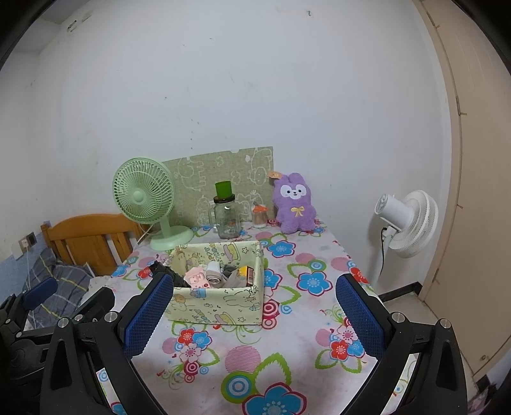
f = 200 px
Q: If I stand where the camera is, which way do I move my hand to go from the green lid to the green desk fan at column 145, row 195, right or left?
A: left
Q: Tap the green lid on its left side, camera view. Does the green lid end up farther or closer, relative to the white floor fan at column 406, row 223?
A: closer
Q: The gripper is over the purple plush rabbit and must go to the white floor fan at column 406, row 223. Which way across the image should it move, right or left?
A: right
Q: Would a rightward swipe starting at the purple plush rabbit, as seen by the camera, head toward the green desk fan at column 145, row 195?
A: no
